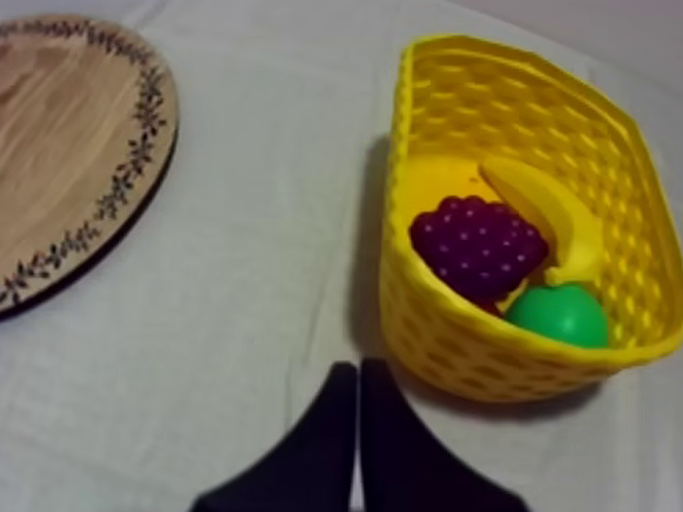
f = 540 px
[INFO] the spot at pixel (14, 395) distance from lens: 24.5 centimetres.
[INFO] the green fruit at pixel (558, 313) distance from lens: 26.7 centimetres.
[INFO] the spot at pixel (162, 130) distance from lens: 34.2 centimetres.
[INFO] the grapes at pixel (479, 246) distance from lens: 30.5 centimetres.
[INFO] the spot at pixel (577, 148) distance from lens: 35.3 centimetres.
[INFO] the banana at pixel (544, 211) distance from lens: 34.5 centimetres.
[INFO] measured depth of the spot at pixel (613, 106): 32.0 centimetres.
